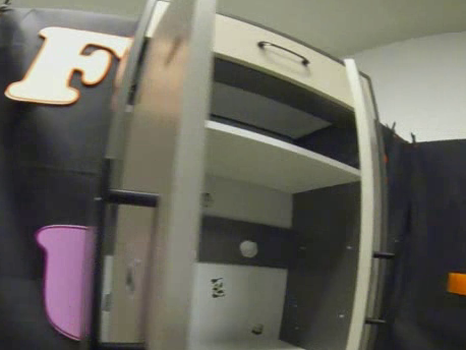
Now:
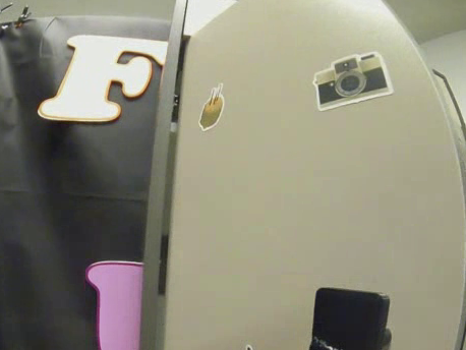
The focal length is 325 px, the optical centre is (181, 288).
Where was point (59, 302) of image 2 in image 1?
[10, 264]
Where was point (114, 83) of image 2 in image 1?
[75, 71]
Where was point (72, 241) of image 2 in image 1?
[25, 208]
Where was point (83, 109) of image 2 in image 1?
[46, 92]
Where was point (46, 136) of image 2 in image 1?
[10, 114]
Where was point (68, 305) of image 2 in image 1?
[18, 267]
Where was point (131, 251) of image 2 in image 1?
[78, 217]
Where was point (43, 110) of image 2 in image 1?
[10, 91]
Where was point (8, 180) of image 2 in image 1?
out of view
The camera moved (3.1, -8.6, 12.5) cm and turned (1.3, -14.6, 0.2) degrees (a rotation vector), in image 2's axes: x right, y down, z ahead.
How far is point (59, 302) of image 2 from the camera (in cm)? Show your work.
In image 1: (10, 264)
Lens distortion: too large to triangulate
Depth ≈ 63.2 cm
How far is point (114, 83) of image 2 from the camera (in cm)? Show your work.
In image 1: (75, 71)
Lens distortion: too large to triangulate
Depth ≈ 57.4 cm
